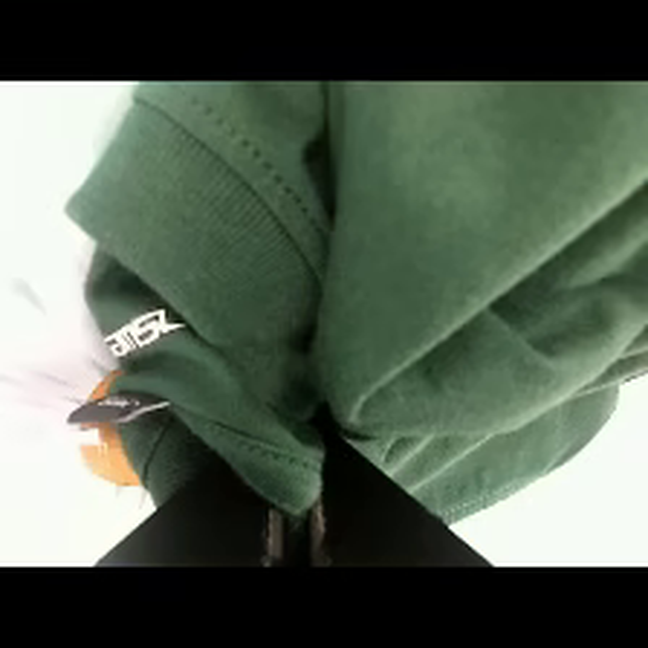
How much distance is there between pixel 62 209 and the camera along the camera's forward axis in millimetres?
111

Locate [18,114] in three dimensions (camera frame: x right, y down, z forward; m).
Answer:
(-0.041, -0.032, 0.101)

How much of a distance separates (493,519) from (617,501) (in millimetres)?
93

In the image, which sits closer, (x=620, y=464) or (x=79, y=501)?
(x=79, y=501)

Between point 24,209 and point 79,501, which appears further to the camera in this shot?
point 79,501

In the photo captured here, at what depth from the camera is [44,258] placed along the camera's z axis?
114 mm

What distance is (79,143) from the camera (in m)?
0.11

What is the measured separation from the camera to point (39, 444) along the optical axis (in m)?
0.13

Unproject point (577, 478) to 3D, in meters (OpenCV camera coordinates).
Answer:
(0.111, 0.058, 0.280)

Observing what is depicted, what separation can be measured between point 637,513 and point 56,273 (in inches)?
12.48

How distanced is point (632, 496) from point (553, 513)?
6.0 centimetres

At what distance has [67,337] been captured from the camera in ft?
0.41

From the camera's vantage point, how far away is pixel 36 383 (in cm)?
12.6

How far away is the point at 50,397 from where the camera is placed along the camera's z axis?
0.422 feet

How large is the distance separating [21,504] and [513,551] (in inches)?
8.34

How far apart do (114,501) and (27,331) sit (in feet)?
0.16

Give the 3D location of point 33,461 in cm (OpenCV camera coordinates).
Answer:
(-5.2, 2.5, 13.5)

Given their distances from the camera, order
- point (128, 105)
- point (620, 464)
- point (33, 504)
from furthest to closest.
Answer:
point (620, 464) > point (33, 504) > point (128, 105)

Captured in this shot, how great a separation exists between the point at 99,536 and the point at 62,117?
9.3 centimetres

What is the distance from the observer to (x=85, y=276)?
0.12 m

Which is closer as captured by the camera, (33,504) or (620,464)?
(33,504)

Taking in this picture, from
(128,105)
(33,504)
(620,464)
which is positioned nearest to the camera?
(128,105)

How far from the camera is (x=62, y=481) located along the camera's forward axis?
5.55 inches
